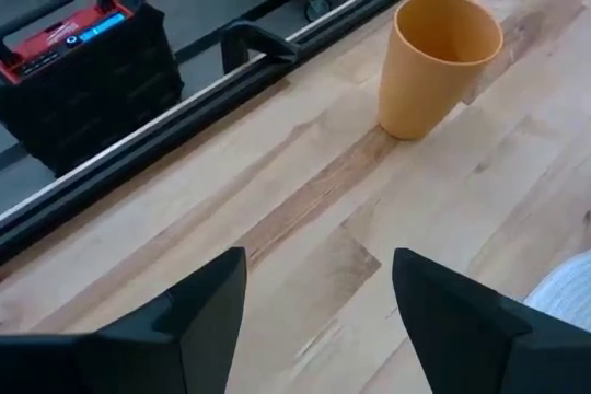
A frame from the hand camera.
[INFO] forward reach from the fingertips to the cup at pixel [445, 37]: 0.223 metres
[INFO] the cup left/right from fingers: right by 0.120 metres
[INFO] hand-cam up/down offset from the tool axis to the cup: up by 0.082 metres
